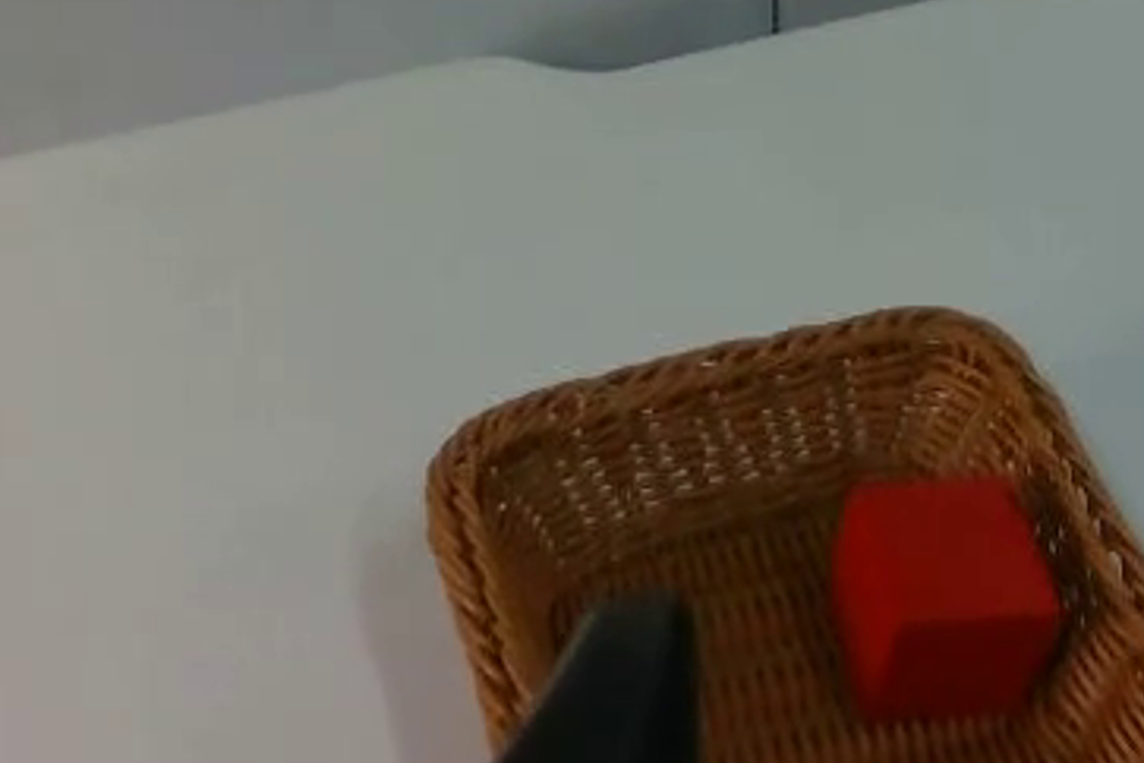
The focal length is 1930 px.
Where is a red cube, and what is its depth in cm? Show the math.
Pixel: (943, 581)
Edges: (939, 479), (953, 712)
Size in the image = √((953 − 939)² + (712 − 479)²) = 233 px
Physical size ≈ 6.5 cm
Depth = focal length × physical size ÷ size in the image = 1930 × 6.5 ÷ 233 = 53.8 cm
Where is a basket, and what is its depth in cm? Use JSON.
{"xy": [691, 477], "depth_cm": 59.6}
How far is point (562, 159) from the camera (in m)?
0.75
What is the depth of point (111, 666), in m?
0.58
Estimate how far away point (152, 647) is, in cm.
58.7
